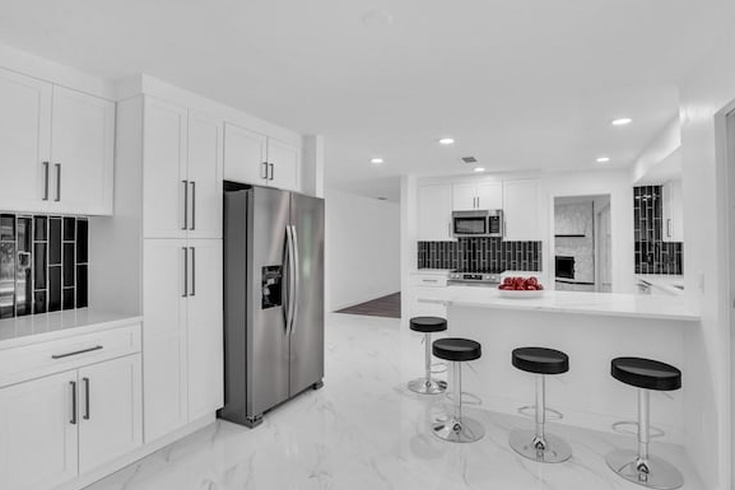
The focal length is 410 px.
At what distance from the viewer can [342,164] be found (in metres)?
5.39

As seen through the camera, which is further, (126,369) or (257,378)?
(257,378)

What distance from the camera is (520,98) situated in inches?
115

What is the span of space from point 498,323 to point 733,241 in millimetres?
1637

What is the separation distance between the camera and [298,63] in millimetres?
2381

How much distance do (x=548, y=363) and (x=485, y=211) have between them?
3.79 meters

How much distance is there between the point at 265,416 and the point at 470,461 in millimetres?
1566

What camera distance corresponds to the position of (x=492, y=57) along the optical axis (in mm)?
2279

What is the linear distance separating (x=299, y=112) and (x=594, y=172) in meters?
4.56

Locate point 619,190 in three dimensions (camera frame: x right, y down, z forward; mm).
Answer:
(3530, -770, 5633)

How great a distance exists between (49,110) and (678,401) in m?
4.32

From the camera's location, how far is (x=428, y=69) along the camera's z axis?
244 cm

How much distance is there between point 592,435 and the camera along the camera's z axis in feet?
9.40

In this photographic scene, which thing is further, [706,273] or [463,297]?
[463,297]

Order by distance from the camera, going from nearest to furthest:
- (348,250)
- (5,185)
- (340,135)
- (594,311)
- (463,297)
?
(5,185) → (594,311) → (463,297) → (340,135) → (348,250)

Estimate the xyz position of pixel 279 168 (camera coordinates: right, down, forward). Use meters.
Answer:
(-0.79, -0.69, 3.71)

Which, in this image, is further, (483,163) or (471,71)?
(483,163)

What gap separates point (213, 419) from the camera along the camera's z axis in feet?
10.3

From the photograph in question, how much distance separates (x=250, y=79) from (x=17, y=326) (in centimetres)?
194

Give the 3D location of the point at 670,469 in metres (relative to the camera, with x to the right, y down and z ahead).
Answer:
(1.79, 1.32, 2.41)

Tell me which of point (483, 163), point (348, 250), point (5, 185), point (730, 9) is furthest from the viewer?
point (348, 250)

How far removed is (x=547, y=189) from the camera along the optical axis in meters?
6.02

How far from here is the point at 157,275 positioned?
2689 mm
